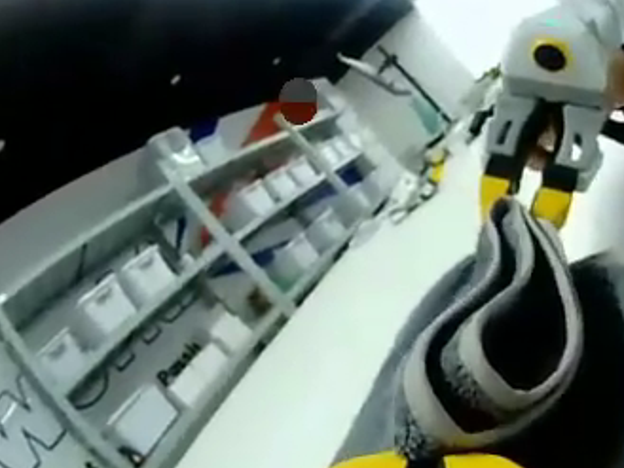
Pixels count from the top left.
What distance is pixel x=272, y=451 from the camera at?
45 centimeters
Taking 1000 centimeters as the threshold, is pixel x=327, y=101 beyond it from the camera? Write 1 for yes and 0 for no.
0
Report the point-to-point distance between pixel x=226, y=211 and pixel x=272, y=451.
293 centimeters
